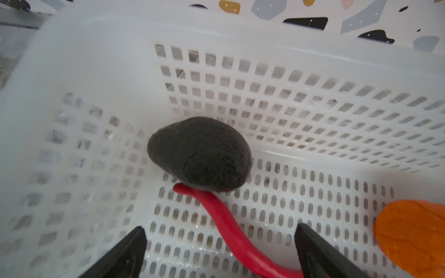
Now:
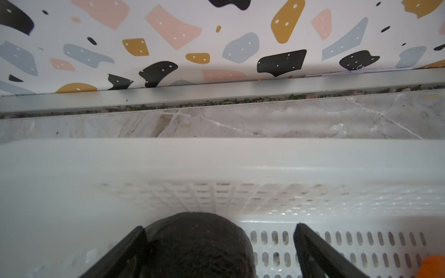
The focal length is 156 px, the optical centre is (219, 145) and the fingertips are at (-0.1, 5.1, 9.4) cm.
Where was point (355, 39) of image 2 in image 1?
[374, 15]
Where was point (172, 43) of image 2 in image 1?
out of view
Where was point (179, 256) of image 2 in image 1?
[200, 136]
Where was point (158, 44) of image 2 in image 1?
out of view
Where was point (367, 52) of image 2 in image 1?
[383, 32]
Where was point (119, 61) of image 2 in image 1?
out of view
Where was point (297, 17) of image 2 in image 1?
out of view
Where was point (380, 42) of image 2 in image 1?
[397, 24]
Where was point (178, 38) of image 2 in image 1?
out of view
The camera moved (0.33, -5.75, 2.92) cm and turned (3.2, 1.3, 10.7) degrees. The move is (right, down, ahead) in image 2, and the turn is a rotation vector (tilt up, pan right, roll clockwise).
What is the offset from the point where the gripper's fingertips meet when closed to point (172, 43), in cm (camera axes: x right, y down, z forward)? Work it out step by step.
In image 1: out of view, so can't triangulate
Estimated depth ≈ 15.3 cm
Right of the camera ≈ -4.6 cm
Down from the camera ≈ -9.4 cm
From the fingertips = (right, down, depth) − fingertips = (-4.6, -9.4, 15.3) − (-0.1, 5.1, 9.4) = (-4.5, -14.5, 5.9) cm
Would closing now pinch that exact spot? no
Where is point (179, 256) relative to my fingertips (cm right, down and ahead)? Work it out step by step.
In image 1: (200, 136)
Lens distortion: small
Corrected for the turn = (200, 136) rotated by (-3.2, -1.3, -10.7) degrees = (196, 149)
Disparity in y = 149 − 256 = -107 px
Pixels from centre = 149 − 145 = 4 px
Depth = (focal length × move down − pixels from centre × move ahead) / disparity = (156 × (-5.75) − 4 × 2.92) / (-107) = (-897 − 11.68) / (-107) = -908.68 / (-107) = 8.5 cm
Right of the camera ≈ -2.2 cm
Down from the camera ≈ 5.6 cm
From the fingertips = (right, down, depth) − fingertips = (-2.2, 5.6, 8.5) − (-0.1, 5.1, 9.4) = (-2.1, 0.5, -0.9) cm
Would closing now pinch that exact spot? maybe
